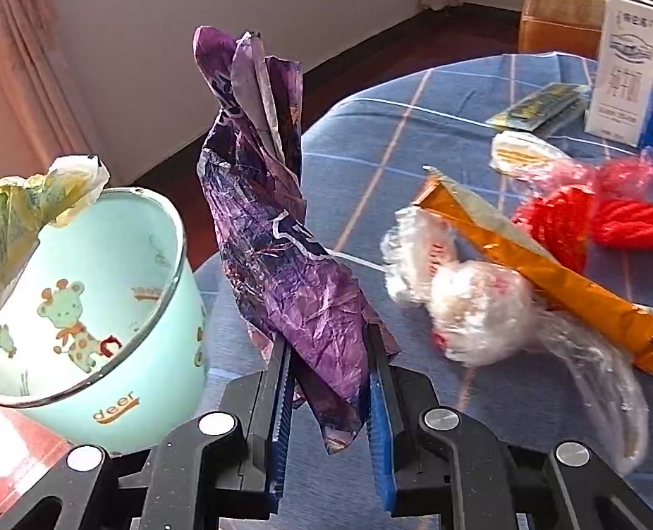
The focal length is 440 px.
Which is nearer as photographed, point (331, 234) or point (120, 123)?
point (331, 234)

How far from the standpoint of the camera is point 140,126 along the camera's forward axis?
122.1 cm

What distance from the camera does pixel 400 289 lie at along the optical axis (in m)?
0.223

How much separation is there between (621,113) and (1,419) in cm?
134.2

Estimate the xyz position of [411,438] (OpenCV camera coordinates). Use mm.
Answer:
(16, 33, 77)

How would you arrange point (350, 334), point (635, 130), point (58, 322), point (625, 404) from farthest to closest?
point (58, 322)
point (635, 130)
point (625, 404)
point (350, 334)

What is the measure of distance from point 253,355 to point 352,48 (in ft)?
6.509

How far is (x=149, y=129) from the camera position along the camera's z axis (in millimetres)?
1252

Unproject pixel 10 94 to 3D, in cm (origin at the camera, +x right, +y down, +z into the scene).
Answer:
(-76.4, -39.5, 78.3)

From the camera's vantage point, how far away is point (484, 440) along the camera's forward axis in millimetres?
71

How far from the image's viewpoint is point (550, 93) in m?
0.351

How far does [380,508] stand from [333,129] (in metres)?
0.290

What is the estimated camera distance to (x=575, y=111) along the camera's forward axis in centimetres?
34.1

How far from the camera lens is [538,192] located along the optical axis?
0.874 ft

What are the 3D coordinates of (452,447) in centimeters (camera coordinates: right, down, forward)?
(2.2, 3.3, 7.1)

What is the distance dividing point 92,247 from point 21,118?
750 mm

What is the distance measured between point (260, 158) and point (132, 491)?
0.326 feet

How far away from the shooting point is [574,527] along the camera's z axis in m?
0.049

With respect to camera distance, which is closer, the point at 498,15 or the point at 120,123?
the point at 120,123

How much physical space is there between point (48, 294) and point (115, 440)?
18.7 cm

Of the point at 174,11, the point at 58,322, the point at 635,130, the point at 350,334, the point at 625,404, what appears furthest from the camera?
the point at 174,11

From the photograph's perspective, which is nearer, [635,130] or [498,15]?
[635,130]

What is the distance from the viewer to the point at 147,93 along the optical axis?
118.7 cm
